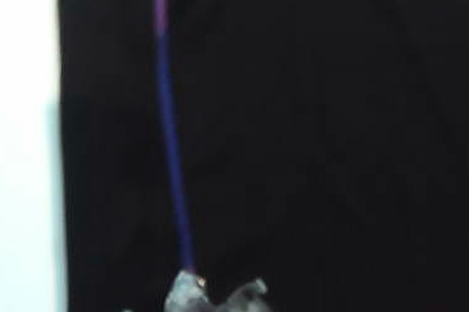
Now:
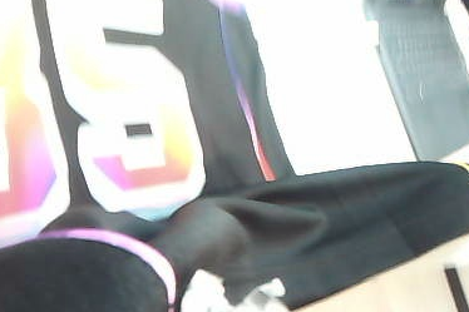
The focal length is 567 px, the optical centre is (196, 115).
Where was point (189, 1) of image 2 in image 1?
out of view
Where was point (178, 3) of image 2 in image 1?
out of view
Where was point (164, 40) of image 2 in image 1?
out of view
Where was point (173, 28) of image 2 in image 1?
out of view
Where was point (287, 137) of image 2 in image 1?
out of view
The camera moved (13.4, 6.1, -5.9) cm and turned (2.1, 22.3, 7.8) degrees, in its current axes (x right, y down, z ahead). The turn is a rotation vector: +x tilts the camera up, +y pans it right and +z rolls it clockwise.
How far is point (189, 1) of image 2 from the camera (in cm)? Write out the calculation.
In image 1: out of view, so can't triangulate
Depth ~ 47.3 cm
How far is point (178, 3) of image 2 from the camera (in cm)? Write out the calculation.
In image 1: out of view, so can't triangulate
Depth ~ 46.1 cm
